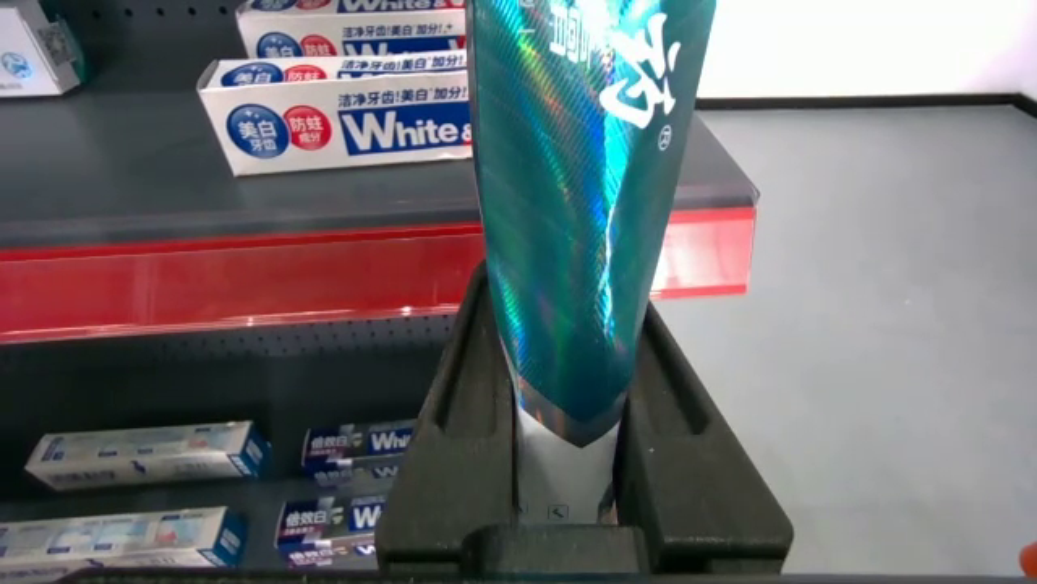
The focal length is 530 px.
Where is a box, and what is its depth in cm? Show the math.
Pixel: (211, 451)
Edges: (145, 429), (149, 482)
Apparent size = √((149 - 145)² + (482 - 429)²) = 53 px
Real size ≈ 5.9 cm
Depth = focal length × real size / apparent size = 530 × 5.9 / 53 = 59.0 cm
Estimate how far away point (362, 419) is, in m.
0.641
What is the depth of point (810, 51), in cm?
183.7
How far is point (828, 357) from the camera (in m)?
1.137
